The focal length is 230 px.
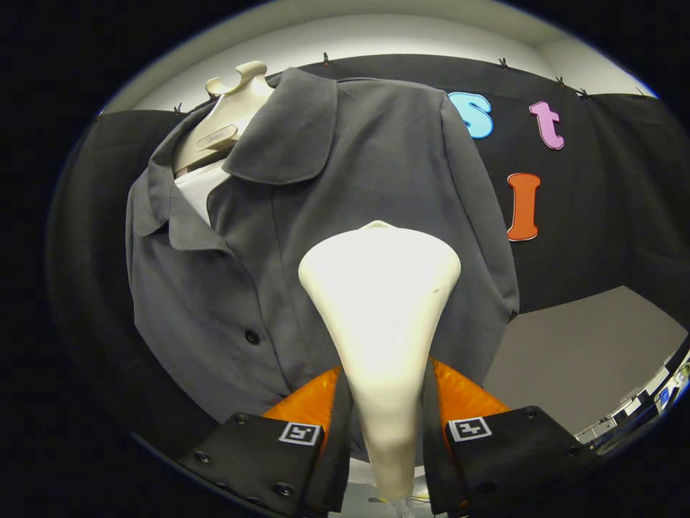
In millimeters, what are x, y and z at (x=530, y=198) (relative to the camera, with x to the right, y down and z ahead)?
(760, -307, 708)

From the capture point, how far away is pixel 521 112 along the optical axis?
1.826 feet

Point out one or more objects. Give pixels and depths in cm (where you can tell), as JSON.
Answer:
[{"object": "grey button-up shirt", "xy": [307, 213]}, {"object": "cream mannequin bust", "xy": [228, 115]}, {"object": "white garment steamer", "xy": [379, 303], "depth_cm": 11.9}, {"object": "booth wall", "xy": [602, 216]}, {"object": "white undershirt", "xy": [196, 187]}]

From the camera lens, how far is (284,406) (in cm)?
8.3

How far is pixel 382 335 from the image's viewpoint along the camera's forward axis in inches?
4.44

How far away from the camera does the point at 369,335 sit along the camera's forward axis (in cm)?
11.4

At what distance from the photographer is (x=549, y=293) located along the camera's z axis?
0.811m

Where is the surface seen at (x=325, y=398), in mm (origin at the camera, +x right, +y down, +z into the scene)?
(-13, 76, 92)

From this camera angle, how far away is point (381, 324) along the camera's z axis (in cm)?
11.5

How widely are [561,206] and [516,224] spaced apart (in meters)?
0.300

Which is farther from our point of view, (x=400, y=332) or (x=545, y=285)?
(x=545, y=285)

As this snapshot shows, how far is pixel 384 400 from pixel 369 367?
23 mm

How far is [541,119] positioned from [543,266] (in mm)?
827

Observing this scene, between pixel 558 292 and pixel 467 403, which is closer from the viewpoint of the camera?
pixel 467 403

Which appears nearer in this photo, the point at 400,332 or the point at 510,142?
the point at 400,332

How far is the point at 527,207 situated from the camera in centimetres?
72.6

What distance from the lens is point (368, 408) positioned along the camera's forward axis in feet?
0.329
